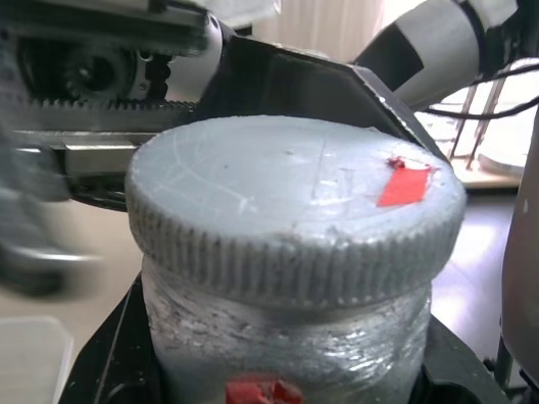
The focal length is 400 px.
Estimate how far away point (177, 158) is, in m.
0.060
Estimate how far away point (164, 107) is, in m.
0.102
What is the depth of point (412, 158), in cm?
6.2
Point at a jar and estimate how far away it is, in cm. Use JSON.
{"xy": [286, 306], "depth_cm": 5.1}
